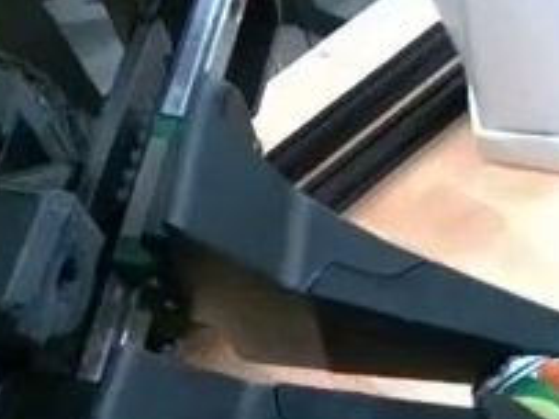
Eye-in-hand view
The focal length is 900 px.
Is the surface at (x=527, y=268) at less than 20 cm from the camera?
No
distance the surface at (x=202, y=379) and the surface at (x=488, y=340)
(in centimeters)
4.4 cm
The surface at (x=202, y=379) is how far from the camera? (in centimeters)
12.9 cm
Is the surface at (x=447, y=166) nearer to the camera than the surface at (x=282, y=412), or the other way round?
The surface at (x=282, y=412)
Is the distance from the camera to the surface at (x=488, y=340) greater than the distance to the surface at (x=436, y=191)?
No
